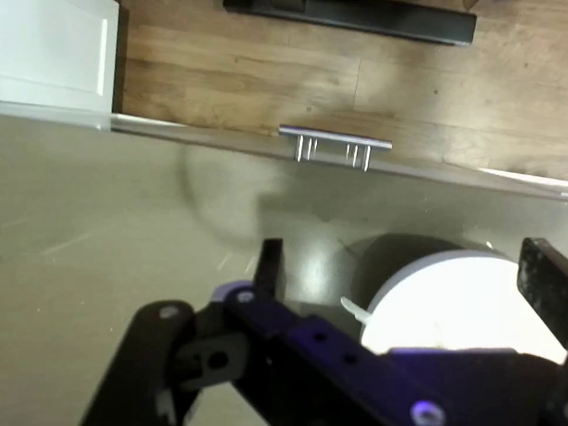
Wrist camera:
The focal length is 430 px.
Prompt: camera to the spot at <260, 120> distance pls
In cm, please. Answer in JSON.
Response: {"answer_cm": 122.8}

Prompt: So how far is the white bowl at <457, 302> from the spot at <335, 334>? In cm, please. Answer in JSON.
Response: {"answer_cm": 26.4}

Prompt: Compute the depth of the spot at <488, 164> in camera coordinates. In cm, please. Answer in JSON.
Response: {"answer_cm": 117.5}

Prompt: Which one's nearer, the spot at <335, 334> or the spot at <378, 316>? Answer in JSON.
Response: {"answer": "spot at <335, 334>"}

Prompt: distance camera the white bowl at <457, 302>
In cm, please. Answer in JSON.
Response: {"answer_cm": 32.3}

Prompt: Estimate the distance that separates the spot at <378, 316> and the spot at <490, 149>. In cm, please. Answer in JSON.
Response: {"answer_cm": 101.6}

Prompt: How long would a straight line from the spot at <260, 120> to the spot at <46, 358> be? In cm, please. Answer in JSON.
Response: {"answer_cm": 90.5}

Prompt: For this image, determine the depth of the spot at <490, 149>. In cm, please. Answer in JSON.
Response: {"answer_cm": 116.9}

